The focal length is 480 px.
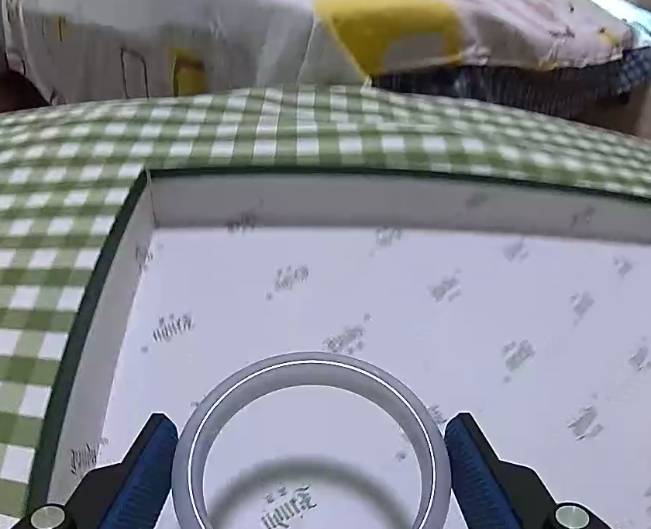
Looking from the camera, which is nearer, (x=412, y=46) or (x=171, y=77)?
(x=412, y=46)

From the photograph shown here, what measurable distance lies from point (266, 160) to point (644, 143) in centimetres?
47.8

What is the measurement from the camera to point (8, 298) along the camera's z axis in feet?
0.659

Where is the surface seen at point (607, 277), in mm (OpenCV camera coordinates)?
(163, 5, 242)

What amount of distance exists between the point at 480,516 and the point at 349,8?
46.9 cm

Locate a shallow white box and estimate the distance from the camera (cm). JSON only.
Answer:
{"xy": [466, 283], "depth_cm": 22.9}

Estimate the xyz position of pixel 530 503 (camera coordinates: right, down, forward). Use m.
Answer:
(0.038, 0.043, 0.073)

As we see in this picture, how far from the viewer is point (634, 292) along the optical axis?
236mm

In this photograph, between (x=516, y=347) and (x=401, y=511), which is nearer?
(x=401, y=511)

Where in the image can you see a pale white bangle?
[309, 485]

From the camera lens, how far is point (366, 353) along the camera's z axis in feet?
0.631

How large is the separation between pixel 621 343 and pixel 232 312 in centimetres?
19.0

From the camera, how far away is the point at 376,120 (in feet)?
1.294

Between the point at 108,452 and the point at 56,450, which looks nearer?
the point at 56,450

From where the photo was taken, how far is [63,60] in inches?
37.17

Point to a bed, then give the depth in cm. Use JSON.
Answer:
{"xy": [313, 12], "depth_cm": 41.4}

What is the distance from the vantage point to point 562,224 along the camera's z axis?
0.262 m

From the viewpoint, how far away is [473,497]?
0.089 metres

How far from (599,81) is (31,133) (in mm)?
1224

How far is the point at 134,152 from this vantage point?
1.010 ft
